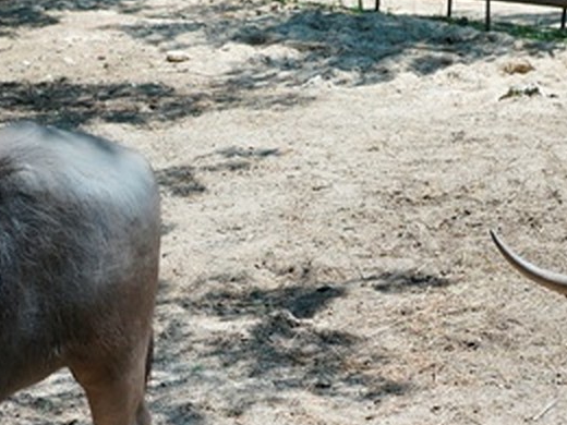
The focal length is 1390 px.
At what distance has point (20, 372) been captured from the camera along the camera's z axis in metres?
4.96

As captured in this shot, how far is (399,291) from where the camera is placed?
8.42 meters

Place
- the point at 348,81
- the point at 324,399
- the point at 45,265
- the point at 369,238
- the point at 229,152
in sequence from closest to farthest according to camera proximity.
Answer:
1. the point at 45,265
2. the point at 324,399
3. the point at 369,238
4. the point at 229,152
5. the point at 348,81

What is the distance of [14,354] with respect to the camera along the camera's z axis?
4901mm

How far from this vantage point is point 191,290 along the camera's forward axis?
8450 millimetres

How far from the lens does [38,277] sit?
192 inches

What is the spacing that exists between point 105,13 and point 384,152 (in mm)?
6375

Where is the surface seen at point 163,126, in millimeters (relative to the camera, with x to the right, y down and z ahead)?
(-1014, -720, 11658)

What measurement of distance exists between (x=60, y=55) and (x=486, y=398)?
8.16m

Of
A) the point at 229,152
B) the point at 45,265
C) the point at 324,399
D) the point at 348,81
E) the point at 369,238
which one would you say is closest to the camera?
the point at 45,265

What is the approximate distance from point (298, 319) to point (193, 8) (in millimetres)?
8913

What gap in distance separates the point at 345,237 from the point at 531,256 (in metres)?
1.21

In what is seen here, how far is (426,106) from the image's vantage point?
12076mm

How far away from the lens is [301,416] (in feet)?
22.8

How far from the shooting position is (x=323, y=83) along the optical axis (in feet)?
42.6

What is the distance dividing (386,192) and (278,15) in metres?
6.28

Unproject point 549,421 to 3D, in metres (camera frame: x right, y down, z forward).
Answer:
(1.32, 1.04, 6.97)

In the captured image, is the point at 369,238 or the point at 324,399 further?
the point at 369,238

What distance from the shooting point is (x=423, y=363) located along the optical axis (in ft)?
24.8

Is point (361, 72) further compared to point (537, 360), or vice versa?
point (361, 72)

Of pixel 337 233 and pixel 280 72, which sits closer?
pixel 337 233

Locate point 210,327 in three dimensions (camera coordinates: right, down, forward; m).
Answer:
(-0.42, 0.66, 7.97)

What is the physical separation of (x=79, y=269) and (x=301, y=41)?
9.75 m
